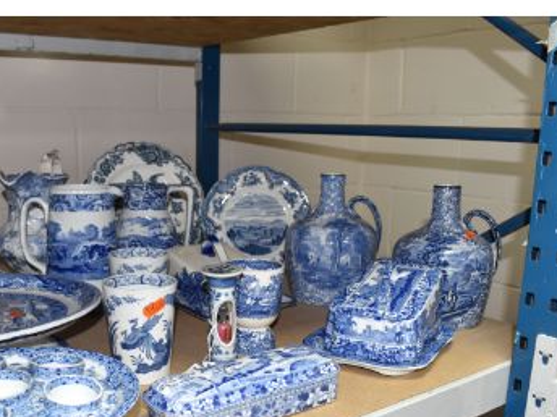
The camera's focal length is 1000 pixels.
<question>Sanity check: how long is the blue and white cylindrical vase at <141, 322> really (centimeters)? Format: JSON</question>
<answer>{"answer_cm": 12.0}</answer>
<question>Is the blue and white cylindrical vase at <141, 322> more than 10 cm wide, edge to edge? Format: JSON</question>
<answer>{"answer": false}</answer>
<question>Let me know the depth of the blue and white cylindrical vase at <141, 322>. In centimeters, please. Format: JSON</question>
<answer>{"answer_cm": 107.4}</answer>
